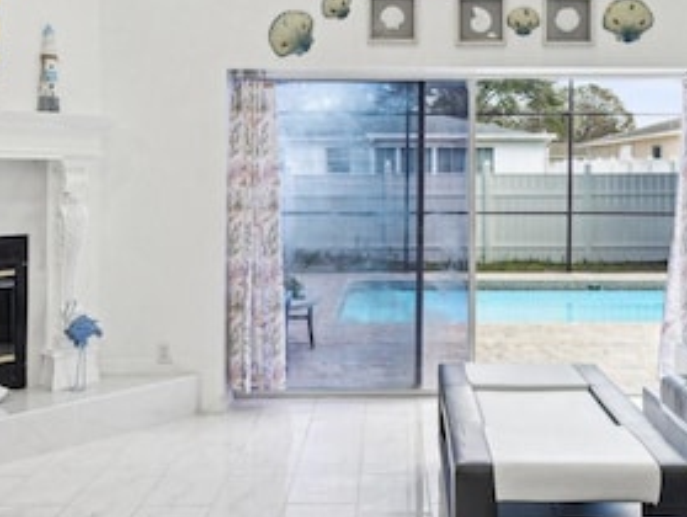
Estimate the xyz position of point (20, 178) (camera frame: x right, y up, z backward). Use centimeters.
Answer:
(-183, 47, -473)

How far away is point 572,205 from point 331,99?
2052mm

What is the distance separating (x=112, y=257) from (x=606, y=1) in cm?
335

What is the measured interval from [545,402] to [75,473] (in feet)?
7.43

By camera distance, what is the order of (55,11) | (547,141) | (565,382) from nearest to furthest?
1. (565,382)
2. (55,11)
3. (547,141)

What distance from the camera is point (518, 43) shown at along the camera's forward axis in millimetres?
4751

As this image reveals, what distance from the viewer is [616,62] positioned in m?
4.73

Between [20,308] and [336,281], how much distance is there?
1874 millimetres

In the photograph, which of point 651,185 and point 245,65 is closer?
point 245,65

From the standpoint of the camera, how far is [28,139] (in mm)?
4489

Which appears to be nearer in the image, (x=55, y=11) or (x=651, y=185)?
(x=55, y=11)

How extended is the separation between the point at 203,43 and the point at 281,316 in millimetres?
1758

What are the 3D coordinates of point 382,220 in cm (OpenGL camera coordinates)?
(26, 26, -525)

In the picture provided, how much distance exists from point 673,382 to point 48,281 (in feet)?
11.3

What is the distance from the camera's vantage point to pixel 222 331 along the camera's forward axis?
507 cm

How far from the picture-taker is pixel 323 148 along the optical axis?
17.1 feet

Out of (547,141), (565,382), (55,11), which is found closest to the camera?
(565,382)

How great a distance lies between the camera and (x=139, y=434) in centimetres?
473

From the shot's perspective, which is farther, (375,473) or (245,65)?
(245,65)

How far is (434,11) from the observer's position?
15.7 ft

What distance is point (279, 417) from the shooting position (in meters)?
5.01

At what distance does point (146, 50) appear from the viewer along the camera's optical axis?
4.86m

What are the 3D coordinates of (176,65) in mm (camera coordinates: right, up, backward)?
(-1001, 1174, -4865)
